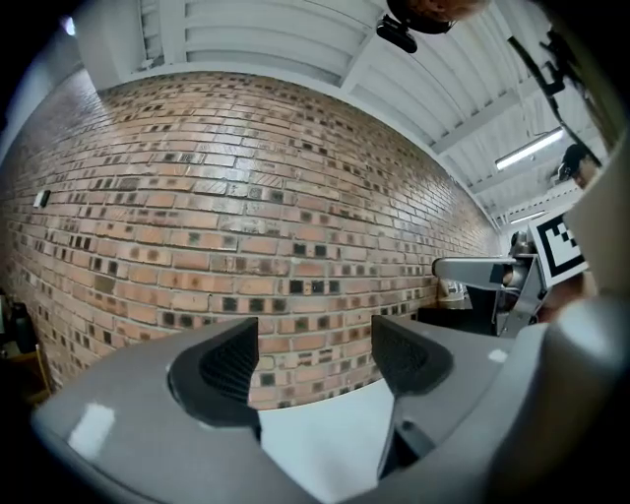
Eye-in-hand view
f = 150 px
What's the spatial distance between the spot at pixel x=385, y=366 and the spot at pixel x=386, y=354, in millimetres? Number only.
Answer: 8
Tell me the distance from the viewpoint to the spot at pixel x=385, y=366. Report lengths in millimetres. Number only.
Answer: 65
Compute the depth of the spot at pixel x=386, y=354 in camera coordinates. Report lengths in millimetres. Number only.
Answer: 66
